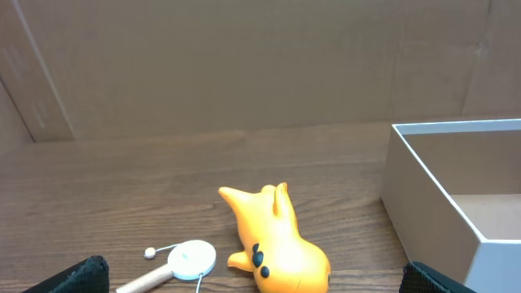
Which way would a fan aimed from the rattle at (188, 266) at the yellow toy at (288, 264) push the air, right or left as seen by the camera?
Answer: Right
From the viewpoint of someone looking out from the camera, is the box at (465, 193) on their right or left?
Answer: Right
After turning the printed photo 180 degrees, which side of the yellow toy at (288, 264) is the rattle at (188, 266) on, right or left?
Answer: Right
